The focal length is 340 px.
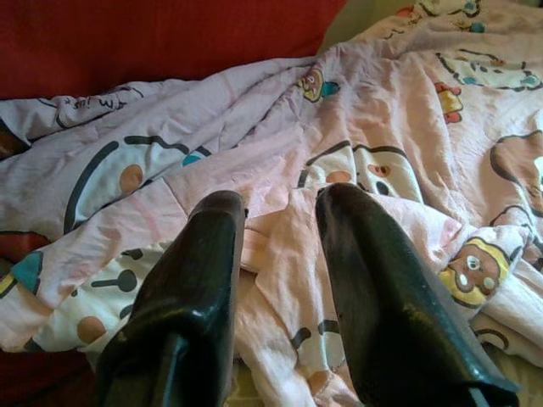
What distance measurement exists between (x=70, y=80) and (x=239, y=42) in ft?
0.812

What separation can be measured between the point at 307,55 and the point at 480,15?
0.551m

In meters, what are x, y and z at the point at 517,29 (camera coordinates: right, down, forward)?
(0.624, -0.425, 0.840)

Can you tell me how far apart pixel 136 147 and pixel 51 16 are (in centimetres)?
15.0

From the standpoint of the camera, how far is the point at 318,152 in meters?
0.500

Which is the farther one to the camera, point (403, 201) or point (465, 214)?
point (465, 214)

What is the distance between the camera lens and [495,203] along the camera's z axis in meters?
0.449

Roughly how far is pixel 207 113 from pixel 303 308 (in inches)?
11.91

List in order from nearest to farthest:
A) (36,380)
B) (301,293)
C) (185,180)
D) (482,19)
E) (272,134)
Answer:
1. (301,293)
2. (185,180)
3. (272,134)
4. (36,380)
5. (482,19)

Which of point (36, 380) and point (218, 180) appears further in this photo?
point (36, 380)

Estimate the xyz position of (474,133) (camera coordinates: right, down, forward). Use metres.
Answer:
(0.344, -0.110, 0.561)

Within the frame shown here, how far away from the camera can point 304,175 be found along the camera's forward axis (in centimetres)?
46.8

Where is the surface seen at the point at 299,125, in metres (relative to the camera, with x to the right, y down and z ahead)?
(0.048, -0.116, 0.530)

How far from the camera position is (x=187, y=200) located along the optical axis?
408 millimetres

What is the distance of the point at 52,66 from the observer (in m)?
0.393

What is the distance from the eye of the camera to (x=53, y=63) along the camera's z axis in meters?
0.390

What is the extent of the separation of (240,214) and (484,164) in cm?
54.0

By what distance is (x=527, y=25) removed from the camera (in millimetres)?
846

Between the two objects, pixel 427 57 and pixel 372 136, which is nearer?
pixel 372 136

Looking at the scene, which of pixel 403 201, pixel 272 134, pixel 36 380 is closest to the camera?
pixel 403 201

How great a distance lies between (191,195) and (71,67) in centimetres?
21.2

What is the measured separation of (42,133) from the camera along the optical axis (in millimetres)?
399

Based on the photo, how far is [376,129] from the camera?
53.3cm
